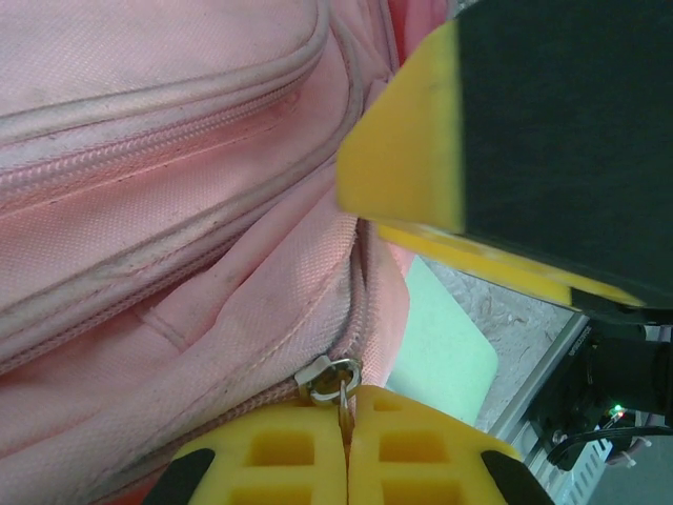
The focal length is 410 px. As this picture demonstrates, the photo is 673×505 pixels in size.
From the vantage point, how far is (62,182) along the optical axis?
8.0cm

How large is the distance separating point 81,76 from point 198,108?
0.080ft

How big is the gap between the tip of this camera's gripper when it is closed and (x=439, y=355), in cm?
16.5

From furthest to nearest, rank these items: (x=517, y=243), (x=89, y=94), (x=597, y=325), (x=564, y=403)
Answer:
(x=597, y=325)
(x=564, y=403)
(x=89, y=94)
(x=517, y=243)

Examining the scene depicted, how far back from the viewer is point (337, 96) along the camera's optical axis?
5.23 inches

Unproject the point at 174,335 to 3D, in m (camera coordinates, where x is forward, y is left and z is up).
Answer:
(0.087, 0.036, -0.017)

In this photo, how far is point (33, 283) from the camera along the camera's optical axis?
73mm

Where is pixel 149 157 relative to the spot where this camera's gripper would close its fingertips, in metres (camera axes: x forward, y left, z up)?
(0.000, 0.045, 0.057)

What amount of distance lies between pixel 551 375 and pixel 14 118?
1.346 feet

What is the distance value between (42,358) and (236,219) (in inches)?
1.92

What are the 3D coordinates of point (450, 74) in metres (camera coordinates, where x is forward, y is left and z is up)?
(0.063, -0.017, 0.027)

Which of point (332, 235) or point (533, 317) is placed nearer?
point (332, 235)

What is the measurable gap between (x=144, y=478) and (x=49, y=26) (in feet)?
0.287

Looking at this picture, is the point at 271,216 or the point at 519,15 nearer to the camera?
the point at 519,15

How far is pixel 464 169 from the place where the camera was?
6.0 cm

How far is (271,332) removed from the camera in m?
0.078

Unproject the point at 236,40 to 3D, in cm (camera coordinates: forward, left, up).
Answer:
(10.5, 2.7, 5.5)

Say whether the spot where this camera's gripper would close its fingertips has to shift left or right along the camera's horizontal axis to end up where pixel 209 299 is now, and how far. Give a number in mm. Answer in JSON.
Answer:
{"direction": "left", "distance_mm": 30}

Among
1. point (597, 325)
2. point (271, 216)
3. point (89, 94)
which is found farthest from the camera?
point (597, 325)

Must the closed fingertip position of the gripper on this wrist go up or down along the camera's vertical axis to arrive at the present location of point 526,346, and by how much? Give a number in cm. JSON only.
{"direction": "down", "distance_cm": 4.7}

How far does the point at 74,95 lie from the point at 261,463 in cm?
7.7

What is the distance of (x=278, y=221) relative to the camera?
10.0cm

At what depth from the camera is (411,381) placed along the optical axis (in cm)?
23.6

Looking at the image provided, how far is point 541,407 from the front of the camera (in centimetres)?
35.4

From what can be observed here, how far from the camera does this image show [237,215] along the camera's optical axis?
10.2cm

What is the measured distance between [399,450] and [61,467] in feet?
0.179

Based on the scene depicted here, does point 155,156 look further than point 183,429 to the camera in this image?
Yes
